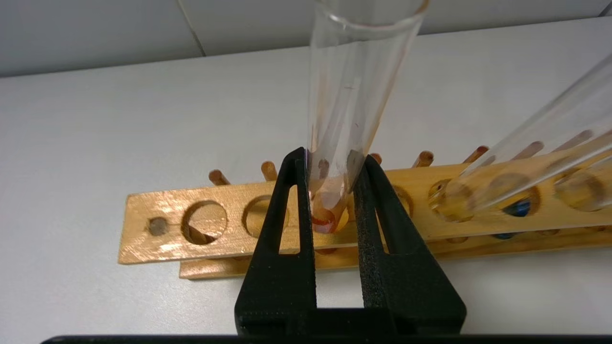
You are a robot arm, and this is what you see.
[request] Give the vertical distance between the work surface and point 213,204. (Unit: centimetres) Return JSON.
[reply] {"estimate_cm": 8.3}
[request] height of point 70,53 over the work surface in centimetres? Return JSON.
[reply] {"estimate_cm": 1.8}
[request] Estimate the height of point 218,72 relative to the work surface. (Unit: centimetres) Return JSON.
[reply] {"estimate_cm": 0.0}
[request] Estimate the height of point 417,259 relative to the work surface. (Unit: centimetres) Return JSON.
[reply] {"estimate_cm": 14.9}
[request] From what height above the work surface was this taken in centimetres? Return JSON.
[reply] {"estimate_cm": 23.1}
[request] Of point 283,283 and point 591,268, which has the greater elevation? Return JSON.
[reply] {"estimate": "point 283,283"}
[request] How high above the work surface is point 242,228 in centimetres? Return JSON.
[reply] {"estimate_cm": 8.9}
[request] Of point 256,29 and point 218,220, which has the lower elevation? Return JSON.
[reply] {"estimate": "point 256,29"}
